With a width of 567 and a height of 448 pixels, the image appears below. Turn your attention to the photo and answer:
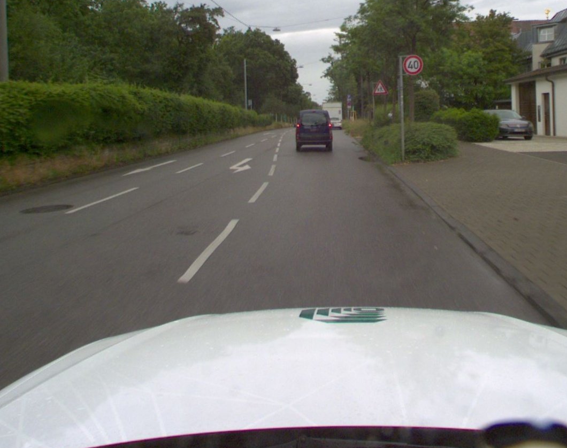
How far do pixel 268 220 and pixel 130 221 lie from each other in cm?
210

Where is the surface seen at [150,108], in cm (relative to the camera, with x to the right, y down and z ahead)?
(-550, -476, 2179)

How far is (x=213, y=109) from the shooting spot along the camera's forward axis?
108ft

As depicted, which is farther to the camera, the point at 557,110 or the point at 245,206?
the point at 557,110

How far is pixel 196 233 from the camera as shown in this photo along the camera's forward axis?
7086mm

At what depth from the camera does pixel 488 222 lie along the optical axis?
21.9ft

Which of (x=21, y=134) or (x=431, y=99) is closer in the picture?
(x=21, y=134)

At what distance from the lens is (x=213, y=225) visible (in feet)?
24.7

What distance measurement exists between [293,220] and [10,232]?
3887mm

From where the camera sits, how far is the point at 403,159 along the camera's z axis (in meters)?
15.5

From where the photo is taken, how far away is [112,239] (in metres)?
7.07

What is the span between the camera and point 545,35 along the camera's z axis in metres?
36.9

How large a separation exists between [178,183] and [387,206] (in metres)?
5.92

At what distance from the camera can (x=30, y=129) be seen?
567 inches

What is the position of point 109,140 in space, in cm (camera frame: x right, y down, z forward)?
(-626, -306, 1939)

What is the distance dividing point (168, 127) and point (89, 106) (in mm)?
8639

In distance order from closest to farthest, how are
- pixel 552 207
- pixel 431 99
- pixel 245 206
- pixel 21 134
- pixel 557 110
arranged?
1. pixel 552 207
2. pixel 245 206
3. pixel 21 134
4. pixel 557 110
5. pixel 431 99

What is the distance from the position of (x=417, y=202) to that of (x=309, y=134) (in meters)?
13.3

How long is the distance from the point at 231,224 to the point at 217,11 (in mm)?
55903

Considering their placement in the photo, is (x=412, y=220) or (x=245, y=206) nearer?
(x=412, y=220)

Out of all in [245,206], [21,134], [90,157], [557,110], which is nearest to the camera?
[245,206]

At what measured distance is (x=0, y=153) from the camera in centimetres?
1343

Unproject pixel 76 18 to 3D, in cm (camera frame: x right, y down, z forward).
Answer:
(-1567, -1530, 3874)
